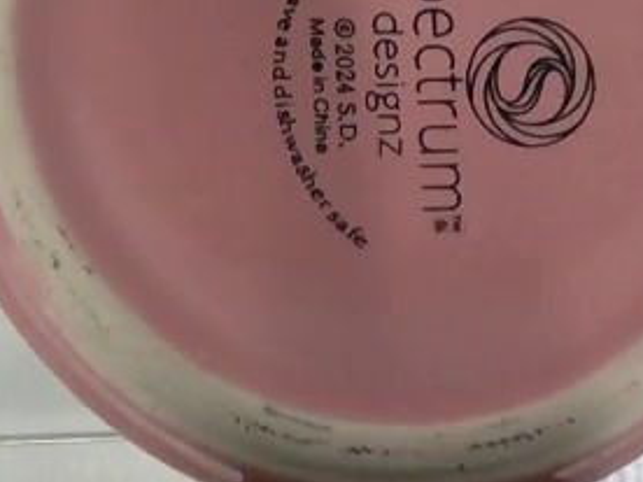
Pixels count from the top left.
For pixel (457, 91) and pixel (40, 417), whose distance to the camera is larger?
Pixel (40, 417).
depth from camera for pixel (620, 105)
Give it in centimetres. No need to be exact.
Roughly 10 centimeters.
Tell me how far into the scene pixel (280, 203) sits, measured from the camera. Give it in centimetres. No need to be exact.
Roughly 10 centimeters.
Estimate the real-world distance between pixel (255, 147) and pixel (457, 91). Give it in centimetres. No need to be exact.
Roughly 2 centimeters.
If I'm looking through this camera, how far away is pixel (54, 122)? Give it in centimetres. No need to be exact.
Roughly 10 centimeters.
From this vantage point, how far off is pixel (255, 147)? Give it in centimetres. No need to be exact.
Roughly 10 centimeters.
